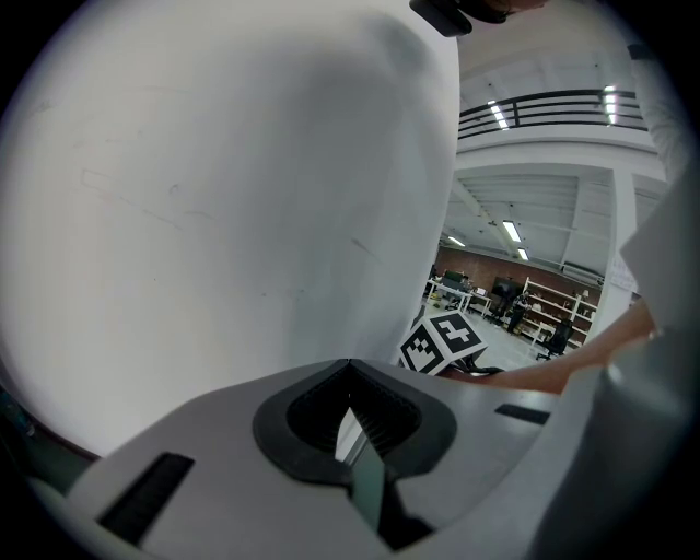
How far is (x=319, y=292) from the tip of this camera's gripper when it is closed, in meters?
0.12

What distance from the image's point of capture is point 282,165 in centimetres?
14.1

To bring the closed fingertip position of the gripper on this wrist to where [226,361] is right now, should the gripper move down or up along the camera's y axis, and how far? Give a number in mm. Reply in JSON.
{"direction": "down", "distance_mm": 57}

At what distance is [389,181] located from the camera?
200 mm

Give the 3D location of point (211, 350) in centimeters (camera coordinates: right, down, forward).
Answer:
(-17.7, 9.1, 16.6)

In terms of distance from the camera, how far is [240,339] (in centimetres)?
18.0

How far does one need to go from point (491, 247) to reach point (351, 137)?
734.7cm

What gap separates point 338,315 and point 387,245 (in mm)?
124

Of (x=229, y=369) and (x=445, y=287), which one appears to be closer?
(x=229, y=369)

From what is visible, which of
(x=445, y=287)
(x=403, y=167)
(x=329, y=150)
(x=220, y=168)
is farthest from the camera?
(x=445, y=287)

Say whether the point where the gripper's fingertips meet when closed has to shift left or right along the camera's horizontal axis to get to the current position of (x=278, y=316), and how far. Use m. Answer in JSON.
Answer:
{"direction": "left", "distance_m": 0.096}

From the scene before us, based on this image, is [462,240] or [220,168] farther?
[462,240]

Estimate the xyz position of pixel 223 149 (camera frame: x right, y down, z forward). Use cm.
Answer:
(-12.0, -12.5, 11.0)

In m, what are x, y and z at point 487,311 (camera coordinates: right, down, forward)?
(5.328, 1.207, 5.243)

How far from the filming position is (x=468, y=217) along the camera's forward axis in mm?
3784

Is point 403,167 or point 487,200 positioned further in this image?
point 487,200

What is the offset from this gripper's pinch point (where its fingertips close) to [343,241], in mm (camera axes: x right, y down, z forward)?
(-15, -102, 92)

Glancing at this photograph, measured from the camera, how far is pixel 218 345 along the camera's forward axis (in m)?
0.17

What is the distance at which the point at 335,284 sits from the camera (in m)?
0.21

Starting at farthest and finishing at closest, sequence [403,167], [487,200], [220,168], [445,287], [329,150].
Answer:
[445,287] > [487,200] > [403,167] > [329,150] > [220,168]

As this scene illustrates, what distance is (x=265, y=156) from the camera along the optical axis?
5.15 inches

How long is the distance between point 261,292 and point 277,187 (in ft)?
0.38

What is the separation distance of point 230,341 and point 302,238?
158mm

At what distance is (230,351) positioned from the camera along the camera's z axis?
7.01 inches

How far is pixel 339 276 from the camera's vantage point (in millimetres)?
215

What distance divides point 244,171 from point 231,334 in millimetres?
184

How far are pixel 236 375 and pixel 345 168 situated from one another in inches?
12.22
